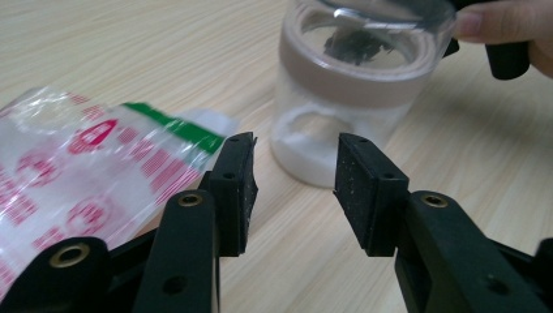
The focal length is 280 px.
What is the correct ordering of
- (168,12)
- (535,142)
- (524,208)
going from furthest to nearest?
1. (168,12)
2. (535,142)
3. (524,208)

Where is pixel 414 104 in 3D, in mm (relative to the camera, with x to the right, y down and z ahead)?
(124, -47, 255)

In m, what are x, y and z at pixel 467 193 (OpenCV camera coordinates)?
(0.137, 0.026, 0.202)

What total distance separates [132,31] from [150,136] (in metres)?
0.189

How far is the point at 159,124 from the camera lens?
0.532ft

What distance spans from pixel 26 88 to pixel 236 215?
0.253m

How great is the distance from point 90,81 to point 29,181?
0.421ft

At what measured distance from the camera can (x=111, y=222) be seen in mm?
129

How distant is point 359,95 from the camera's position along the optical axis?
0.478 ft

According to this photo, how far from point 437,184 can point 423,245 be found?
16.3 cm

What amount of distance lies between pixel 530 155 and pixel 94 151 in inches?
12.50

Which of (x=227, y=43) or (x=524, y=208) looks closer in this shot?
(x=524, y=208)

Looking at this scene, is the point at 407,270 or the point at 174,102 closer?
the point at 407,270

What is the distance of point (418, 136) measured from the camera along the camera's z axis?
231 millimetres

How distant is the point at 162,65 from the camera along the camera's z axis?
258 millimetres

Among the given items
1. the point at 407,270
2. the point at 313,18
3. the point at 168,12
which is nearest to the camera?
the point at 407,270

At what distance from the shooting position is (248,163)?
91 millimetres

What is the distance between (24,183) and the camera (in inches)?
5.49

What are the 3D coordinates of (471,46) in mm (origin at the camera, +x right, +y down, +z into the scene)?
(228, -129, 328)

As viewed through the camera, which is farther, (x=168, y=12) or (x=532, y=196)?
(x=168, y=12)

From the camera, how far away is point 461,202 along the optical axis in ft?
0.647

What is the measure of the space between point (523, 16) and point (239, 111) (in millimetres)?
189

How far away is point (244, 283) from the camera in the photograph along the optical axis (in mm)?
154
